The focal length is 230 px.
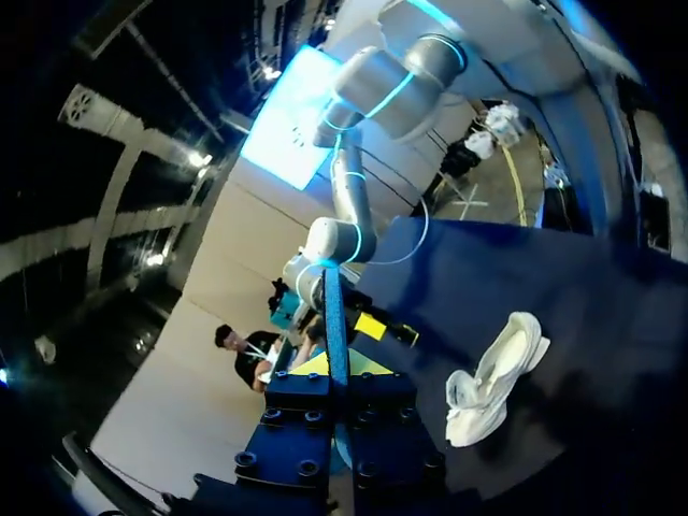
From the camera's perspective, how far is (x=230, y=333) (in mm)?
1736

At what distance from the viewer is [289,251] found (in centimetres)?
230.6

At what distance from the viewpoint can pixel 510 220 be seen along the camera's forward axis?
1.284 m

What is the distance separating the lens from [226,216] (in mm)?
2090

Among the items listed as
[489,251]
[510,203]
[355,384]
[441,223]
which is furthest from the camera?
[510,203]

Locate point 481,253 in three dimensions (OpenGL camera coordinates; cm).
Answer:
(39.2, 2.9, -55.5)

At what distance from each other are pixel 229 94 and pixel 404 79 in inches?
226.63

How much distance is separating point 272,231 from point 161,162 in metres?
3.843

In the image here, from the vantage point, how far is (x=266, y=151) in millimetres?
1572

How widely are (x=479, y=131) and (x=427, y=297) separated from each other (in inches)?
94.42

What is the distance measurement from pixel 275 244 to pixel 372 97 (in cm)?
210.8

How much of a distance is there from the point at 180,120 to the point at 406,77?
17.603 ft

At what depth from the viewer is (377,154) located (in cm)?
208.1

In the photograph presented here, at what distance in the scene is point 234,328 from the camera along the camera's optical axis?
2.585 meters

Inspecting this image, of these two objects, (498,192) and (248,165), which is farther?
(248,165)

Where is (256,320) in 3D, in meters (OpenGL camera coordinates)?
(-1.046, -0.704, -2.585)

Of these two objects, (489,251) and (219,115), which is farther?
(219,115)

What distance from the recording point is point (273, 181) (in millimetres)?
1982

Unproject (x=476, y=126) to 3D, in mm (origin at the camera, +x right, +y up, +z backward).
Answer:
(1599, 1625, -1980)

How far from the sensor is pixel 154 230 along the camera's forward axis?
4.401m

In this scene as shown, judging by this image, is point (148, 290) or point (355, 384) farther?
point (148, 290)

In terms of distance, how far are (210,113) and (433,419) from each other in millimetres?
6131

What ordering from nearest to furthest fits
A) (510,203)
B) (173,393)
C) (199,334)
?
(510,203), (173,393), (199,334)
